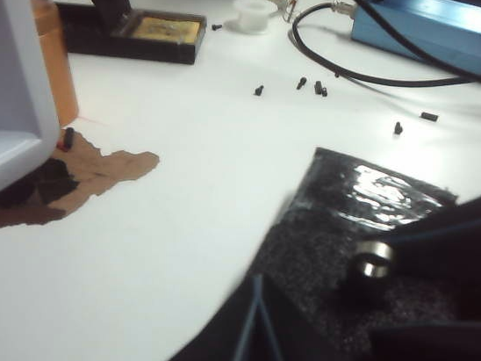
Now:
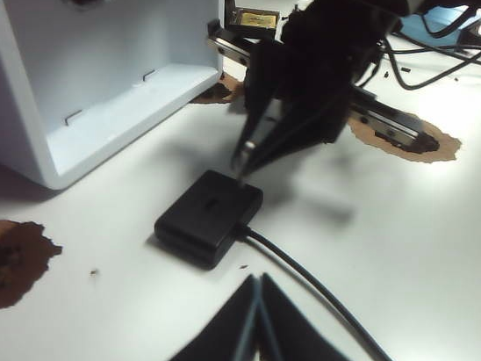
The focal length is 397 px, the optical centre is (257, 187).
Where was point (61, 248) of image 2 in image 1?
out of view
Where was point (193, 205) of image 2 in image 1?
out of view
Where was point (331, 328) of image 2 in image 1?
out of view
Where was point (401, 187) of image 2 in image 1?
out of view
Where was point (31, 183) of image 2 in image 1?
out of view
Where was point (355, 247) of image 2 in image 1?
out of view
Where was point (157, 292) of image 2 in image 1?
out of view
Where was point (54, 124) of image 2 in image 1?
out of view
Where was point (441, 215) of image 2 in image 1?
out of view
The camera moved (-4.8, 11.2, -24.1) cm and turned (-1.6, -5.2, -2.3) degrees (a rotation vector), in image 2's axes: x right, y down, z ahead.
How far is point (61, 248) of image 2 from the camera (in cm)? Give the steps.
Same point in image 1: out of view, so can't triangulate
Depth by eye: about 29.1 cm
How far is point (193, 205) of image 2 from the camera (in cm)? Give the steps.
Same point in image 1: out of view, so can't triangulate
Depth by eye: about 29.6 cm
